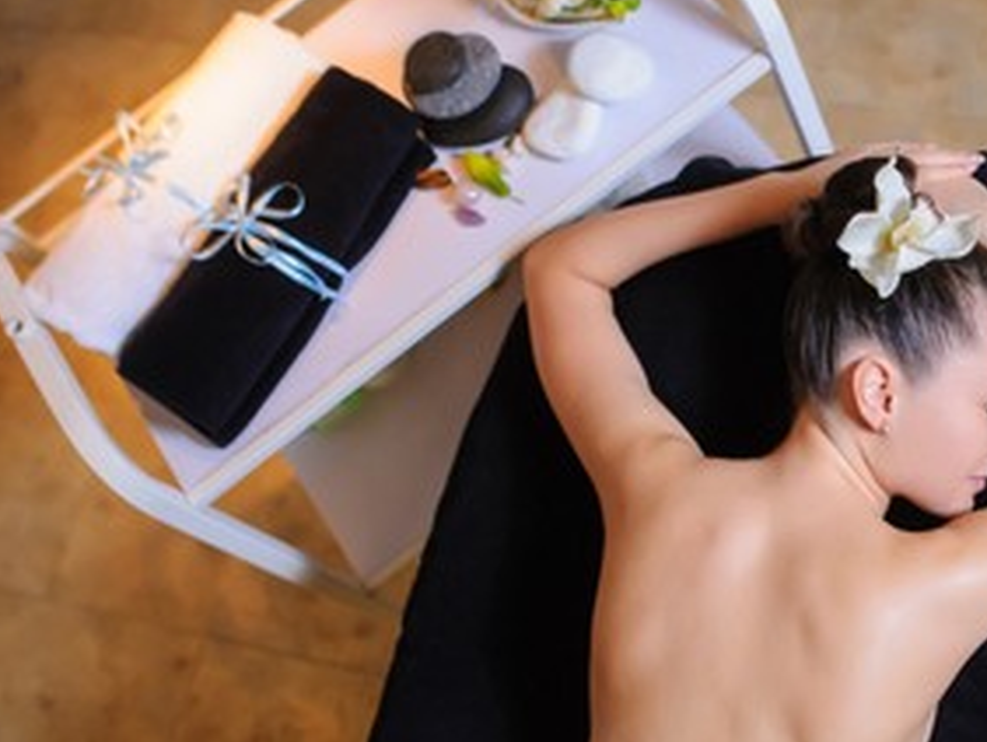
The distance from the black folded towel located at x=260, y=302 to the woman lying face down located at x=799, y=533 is 0.6 m.
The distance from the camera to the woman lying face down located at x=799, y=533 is 2.1 m.
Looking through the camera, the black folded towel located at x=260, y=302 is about 2.3 m away.
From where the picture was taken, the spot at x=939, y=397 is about 2.0 m away.
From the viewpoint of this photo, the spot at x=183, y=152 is 2.4 m away.
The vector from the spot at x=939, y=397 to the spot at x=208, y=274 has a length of 0.8 m.
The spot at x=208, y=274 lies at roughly 2.3 m from the camera.
